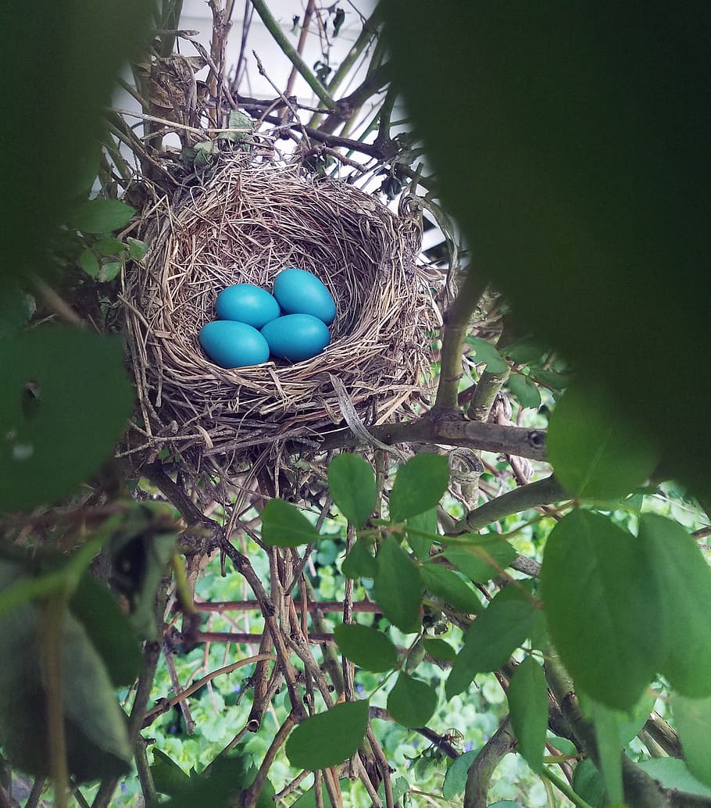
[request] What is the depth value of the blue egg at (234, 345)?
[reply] 0.329 m
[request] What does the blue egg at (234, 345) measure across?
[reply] 0.019 m
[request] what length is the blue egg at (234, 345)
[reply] 0.029 m
